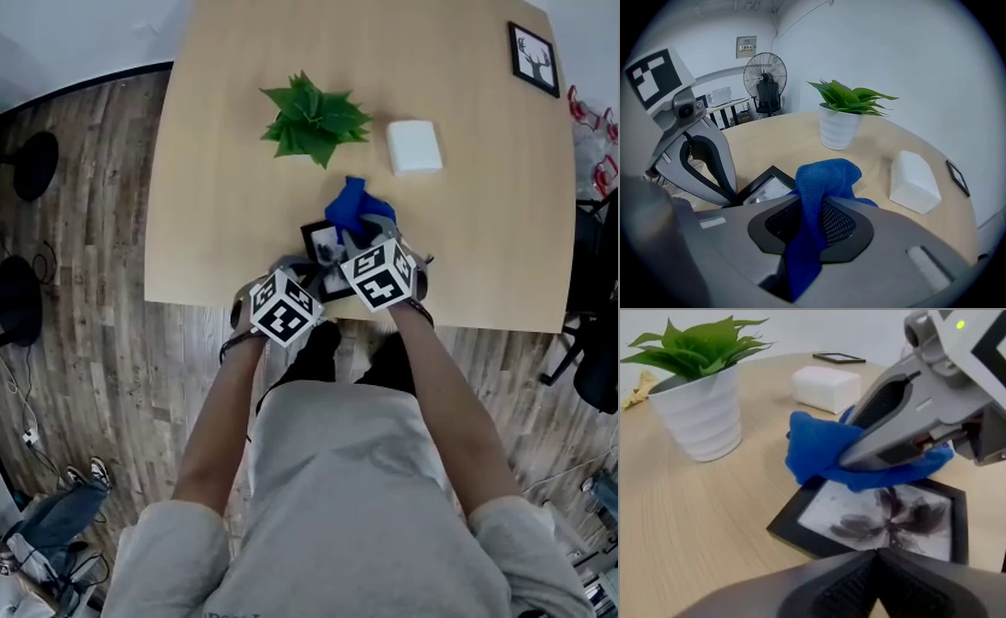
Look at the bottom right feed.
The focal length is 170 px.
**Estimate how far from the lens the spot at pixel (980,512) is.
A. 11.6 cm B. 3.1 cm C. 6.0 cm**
A

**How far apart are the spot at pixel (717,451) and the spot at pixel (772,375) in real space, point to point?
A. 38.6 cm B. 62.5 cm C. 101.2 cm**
A

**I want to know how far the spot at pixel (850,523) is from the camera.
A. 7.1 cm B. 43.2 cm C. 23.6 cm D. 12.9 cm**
D

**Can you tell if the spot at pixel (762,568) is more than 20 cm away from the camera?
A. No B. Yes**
A

